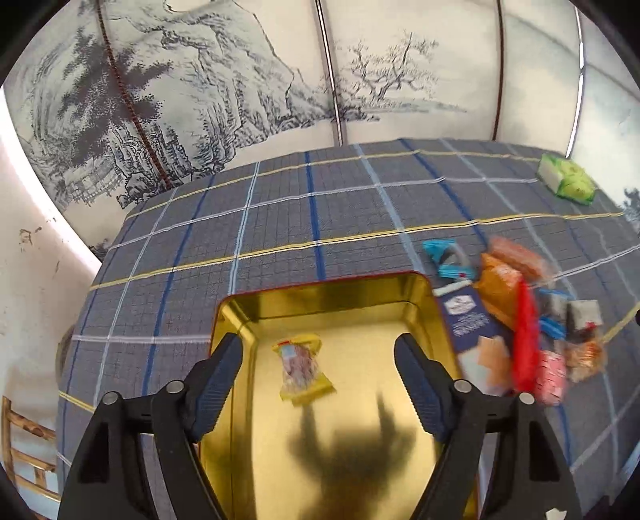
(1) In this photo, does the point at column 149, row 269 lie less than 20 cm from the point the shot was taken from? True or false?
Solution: false
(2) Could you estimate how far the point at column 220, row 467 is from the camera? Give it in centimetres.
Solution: 13.1 cm
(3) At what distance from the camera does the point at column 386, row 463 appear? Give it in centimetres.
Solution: 13.9 cm
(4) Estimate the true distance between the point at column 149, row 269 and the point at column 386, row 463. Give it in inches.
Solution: 15.4 in
